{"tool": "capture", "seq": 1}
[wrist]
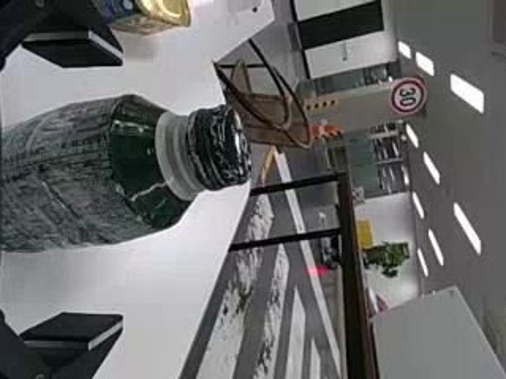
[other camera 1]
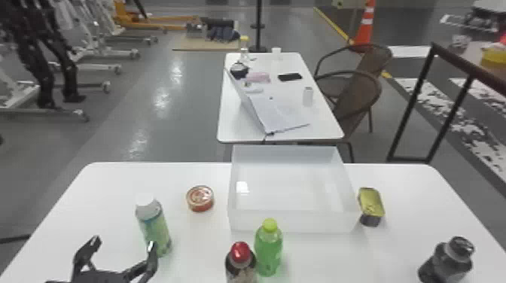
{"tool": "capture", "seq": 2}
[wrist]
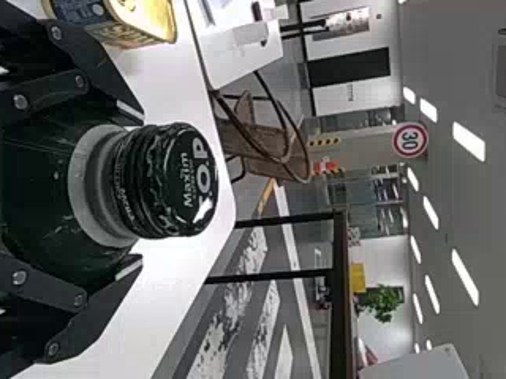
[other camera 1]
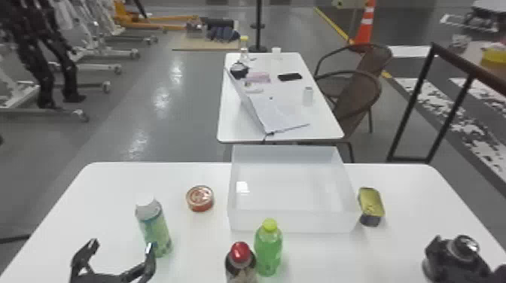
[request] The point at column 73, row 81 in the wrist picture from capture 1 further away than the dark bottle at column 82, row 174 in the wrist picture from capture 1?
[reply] yep
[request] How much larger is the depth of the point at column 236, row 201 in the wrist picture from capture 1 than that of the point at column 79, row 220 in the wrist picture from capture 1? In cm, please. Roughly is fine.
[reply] 38 centimetres
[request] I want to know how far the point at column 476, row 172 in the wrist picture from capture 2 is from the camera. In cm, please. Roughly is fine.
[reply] 450 centimetres
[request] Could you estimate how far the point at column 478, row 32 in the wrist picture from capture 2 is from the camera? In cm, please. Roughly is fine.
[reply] 396 centimetres
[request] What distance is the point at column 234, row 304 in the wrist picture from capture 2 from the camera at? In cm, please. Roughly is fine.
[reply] 269 centimetres
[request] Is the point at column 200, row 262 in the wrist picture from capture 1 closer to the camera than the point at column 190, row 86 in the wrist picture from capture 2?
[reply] yep
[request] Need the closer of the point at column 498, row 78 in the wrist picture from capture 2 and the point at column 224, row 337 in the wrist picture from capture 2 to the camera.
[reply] the point at column 224, row 337 in the wrist picture from capture 2
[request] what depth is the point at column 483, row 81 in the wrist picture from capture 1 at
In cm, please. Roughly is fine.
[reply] 400 centimetres
